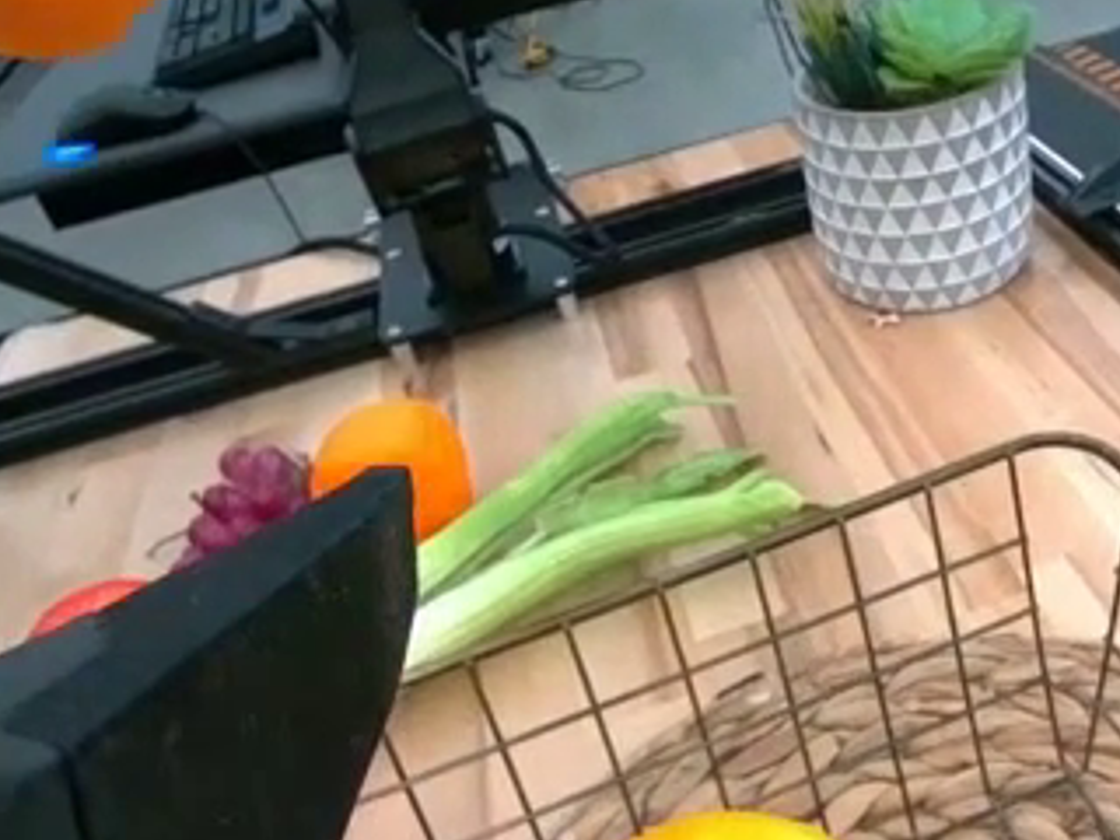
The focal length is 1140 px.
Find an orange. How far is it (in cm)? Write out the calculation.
Position in the image: (397, 432)
Endpoints: (329, 431), (471, 492)
Apparent size = √((471 - 329)² + (492 - 431)²) = 155 px
Physical size ≈ 7.2 cm
Distance from the camera = focal length × physical size / apparent size = 1140 × 7.2 / 155 = 53.0 cm
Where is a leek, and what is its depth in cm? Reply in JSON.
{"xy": [456, 621], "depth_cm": 47.5}
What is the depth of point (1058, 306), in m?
0.630
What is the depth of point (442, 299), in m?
0.713
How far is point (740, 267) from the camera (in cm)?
72.4
